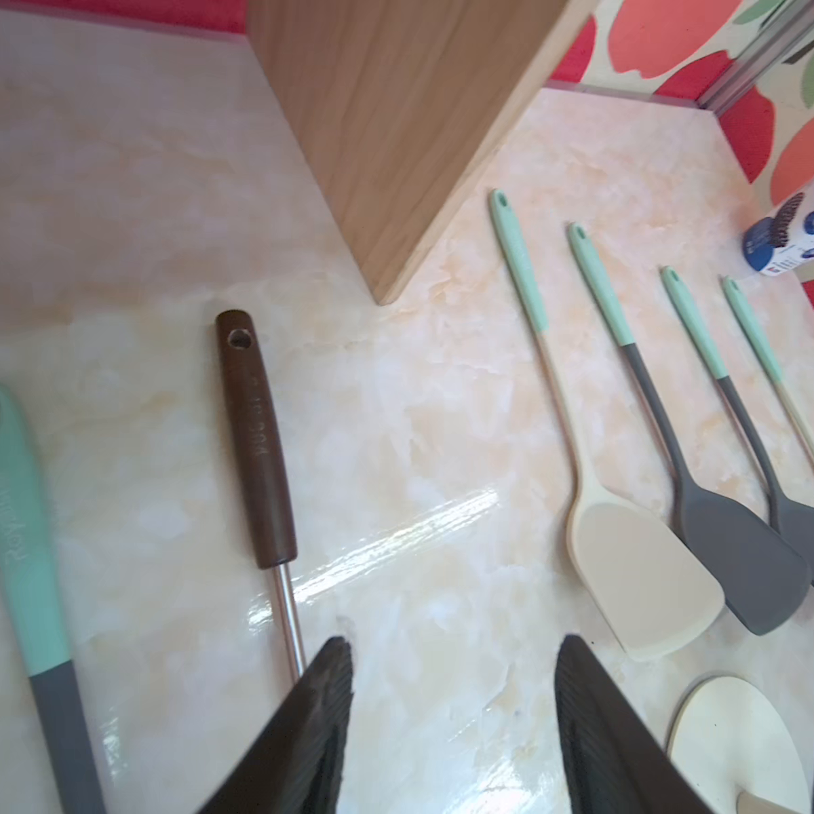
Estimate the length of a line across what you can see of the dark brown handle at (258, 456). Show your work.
True size ≈ 11.6 cm
Endpoints: (233, 310), (277, 565)
Apparent size = √((277 - 233)² + (565 - 310)²) = 259 px
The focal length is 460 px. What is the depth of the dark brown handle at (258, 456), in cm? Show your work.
Depth = focal length · true size / apparent size = 460 · 11.6 / 259 = 20.6 cm
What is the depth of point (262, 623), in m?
0.21
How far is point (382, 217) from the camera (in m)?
0.25
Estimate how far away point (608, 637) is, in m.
0.29
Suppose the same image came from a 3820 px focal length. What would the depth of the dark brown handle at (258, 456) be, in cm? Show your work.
Depth = focal length · true size / apparent size = 3820 · 11.6 / 259 = 171.1 cm
